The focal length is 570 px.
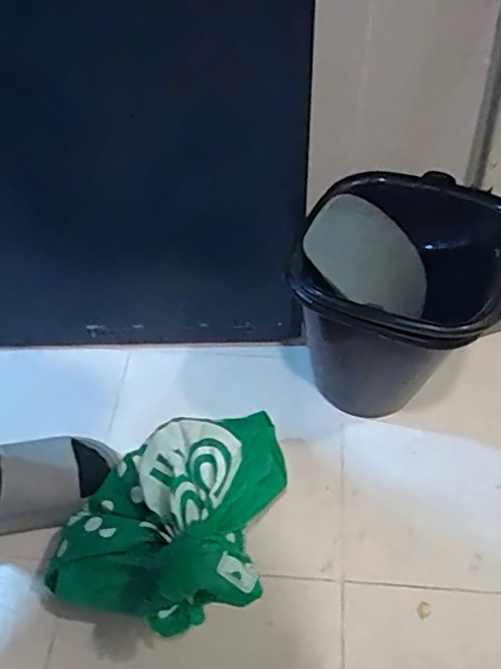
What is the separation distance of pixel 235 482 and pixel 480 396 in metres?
0.383

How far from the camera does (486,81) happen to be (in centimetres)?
67.5

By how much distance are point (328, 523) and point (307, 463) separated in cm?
7.9

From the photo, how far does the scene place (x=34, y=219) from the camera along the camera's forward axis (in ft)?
2.627

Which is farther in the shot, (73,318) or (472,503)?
(73,318)

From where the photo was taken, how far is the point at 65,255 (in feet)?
2.688

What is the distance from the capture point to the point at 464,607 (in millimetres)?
575

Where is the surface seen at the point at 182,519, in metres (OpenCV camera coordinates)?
(-0.065, 0.176, 0.534)

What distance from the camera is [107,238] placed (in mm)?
784

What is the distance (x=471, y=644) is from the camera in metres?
0.552

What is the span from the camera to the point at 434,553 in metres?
0.608

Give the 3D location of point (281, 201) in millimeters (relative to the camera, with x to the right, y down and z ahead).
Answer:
(34, -146, 640)

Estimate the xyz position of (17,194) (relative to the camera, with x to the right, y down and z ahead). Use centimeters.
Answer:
(-31.2, -18.7, 78.5)

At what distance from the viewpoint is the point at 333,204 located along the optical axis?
2.108ft

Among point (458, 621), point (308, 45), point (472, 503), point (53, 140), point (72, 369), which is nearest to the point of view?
point (308, 45)

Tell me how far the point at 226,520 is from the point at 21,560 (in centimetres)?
25.5

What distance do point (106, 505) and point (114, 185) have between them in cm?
38.6

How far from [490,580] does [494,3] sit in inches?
23.03

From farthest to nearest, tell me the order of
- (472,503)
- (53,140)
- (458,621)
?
(53,140)
(472,503)
(458,621)

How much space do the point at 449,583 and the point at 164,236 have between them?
531 millimetres

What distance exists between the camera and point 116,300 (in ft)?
2.732

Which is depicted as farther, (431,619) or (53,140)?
(53,140)
